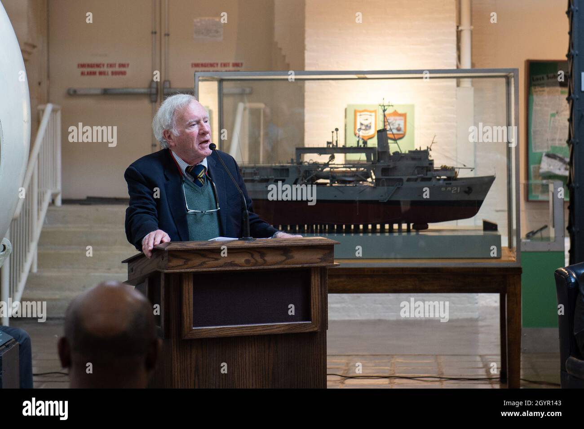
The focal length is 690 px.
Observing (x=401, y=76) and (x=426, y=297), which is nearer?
(x=401, y=76)

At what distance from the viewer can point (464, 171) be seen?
4266 mm

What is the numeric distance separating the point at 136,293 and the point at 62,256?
6.21 metres

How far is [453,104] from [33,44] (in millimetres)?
5711

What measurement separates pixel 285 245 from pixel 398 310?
472 centimetres

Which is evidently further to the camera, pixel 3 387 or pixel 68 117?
pixel 68 117

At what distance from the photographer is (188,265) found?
2041 millimetres

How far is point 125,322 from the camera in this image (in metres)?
0.99

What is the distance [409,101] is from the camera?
434 centimetres

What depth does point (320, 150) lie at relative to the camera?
4340 mm

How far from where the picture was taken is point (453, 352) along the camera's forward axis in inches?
199

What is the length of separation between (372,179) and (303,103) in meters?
0.67

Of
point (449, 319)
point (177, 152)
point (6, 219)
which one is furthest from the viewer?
point (449, 319)

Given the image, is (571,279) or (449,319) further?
(449,319)

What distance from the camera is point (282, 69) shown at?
26.2ft

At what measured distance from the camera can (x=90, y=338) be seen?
992mm

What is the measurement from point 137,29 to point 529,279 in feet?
19.0

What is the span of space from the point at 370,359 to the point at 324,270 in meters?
2.81

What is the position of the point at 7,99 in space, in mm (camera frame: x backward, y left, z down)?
(-1795, 737, -298)

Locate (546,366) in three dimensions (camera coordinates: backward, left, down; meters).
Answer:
(-4.69, -1.72, 1.03)

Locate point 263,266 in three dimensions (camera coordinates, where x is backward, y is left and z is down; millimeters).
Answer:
(-2109, 87, 159)

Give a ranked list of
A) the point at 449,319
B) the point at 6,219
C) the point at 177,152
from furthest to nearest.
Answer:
the point at 449,319, the point at 177,152, the point at 6,219

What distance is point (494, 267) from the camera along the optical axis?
13.5ft
